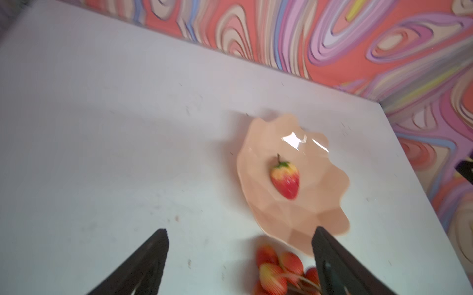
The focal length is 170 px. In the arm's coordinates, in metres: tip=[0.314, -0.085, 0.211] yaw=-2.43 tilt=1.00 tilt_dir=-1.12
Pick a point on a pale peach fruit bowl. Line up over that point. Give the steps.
Pale peach fruit bowl: pixel (288, 219)
Going straight down, the gripper lands at: (187, 239)
Error right in the image ≈ 0.181 m
Error up in the image ≈ 0.030 m
Image right, in the arm's axes = (cos(yaw), sin(yaw)) = (cos(-2.43), sin(-2.43)) = (-0.757, -0.653)
Image up, in the arm's axes = (-sin(yaw), cos(yaw)) = (0.653, -0.757)
Move = error right × image right + error up × image up = 0.181 × (-0.757, -0.653) + 0.030 × (0.653, -0.757) = (-0.117, -0.141) m
New position = tip + move = (0.314, -0.085) + (-0.117, -0.141) = (0.197, -0.226) m
Distance to move = √((-0.117)² + (-0.141)²) = 0.183 m
Lined up already (within 0.02 m)? 0.183 ≥ 0.02, so no
